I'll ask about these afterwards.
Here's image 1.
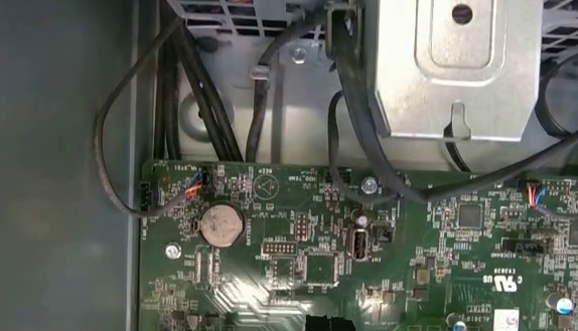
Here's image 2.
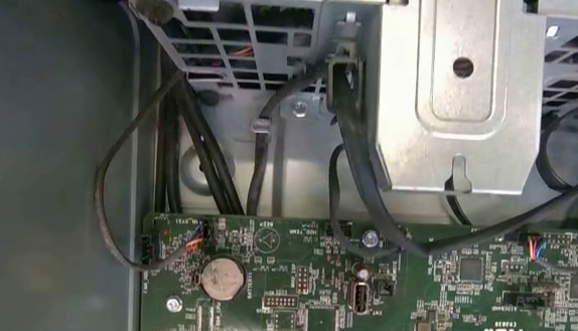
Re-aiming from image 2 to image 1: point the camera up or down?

down

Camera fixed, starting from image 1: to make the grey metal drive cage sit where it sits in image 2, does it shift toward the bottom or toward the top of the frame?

toward the bottom

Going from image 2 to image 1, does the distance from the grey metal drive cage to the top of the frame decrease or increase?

decrease

